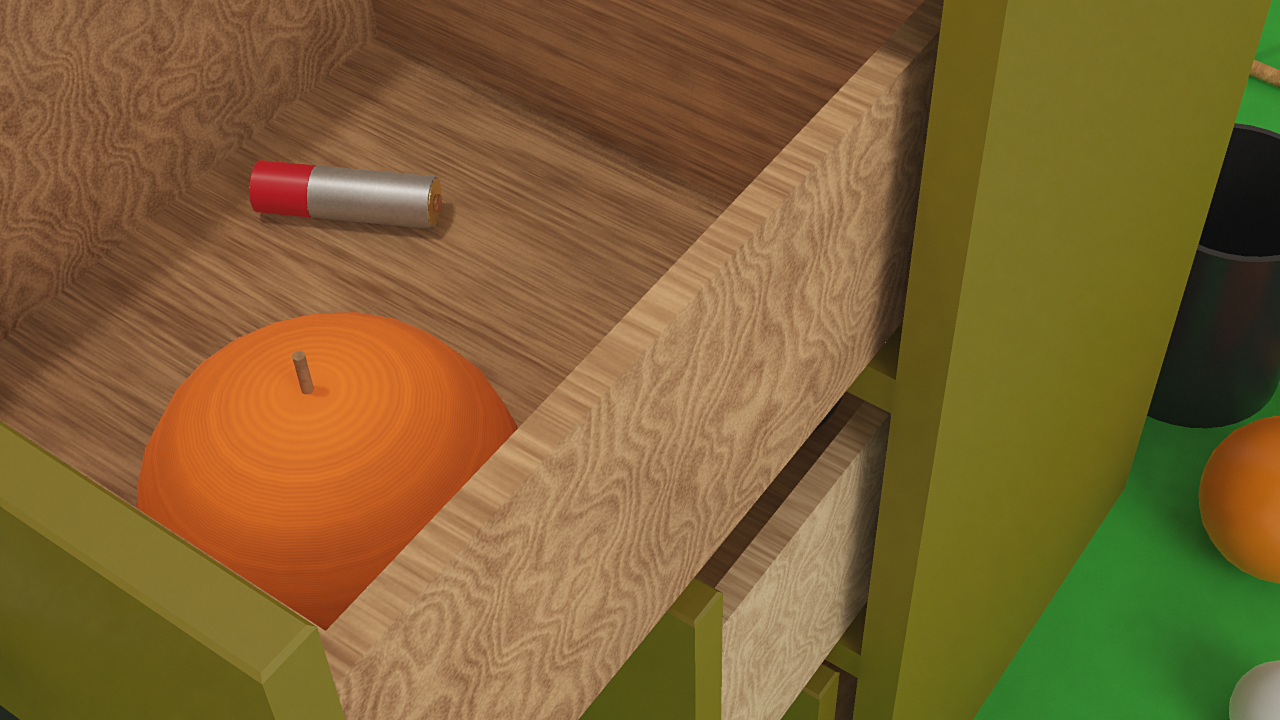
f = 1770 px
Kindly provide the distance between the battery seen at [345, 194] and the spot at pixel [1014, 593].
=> It's about 31 centimetres.
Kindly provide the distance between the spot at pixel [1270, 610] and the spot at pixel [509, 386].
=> It's about 41 centimetres.
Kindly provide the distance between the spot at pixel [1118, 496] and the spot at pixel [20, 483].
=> It's about 56 centimetres.
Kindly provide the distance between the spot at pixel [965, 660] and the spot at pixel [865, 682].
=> It's about 8 centimetres.
